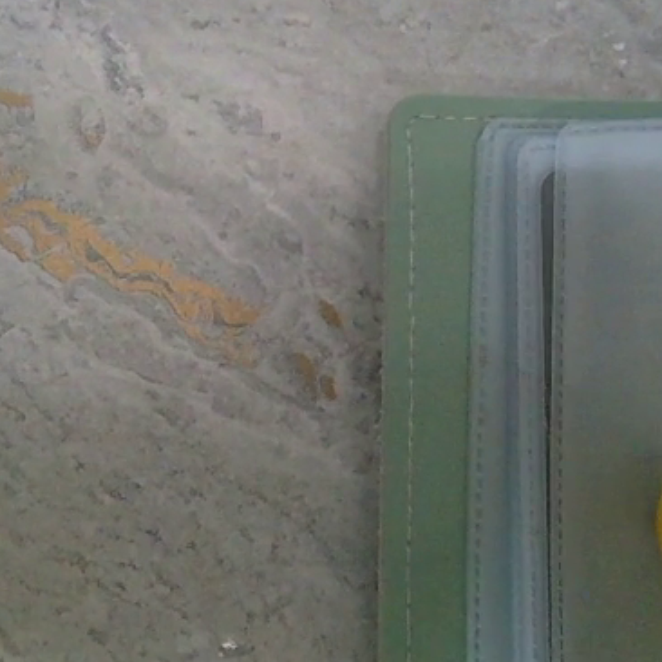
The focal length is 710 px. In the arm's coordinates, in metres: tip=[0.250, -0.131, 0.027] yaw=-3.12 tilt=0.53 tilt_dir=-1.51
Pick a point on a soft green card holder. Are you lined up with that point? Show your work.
Soft green card holder: pixel (427, 590)
Spot straight below the gripper: (306, 471)
Gap right in the picture ≈ 0.018 m
Gap up in the picture ≈ -0.017 m
Picture right, in the arm's axes = (cos(yaw), sin(yaw)) = (cos(-3.12), sin(-3.12)) = (-1.000, -0.022)
Picture up, in the arm's axes = (-sin(yaw), cos(yaw)) = (0.022, -1.000)
Move = gap right * picture right + gap up * picture up = 0.018 * (-1.000, -0.022) + (-0.017) * (0.022, -1.000) = (-0.018, 0.017) m
Target = tip + move = (0.250, -0.131) + (-0.018, 0.017) = (0.232, -0.114) m
Length of the move = sqrt((-0.018)^2 + 0.017^2) = 0.025 m
Lined up (within 0.02 m)? 0.025 >= 0.02, so no
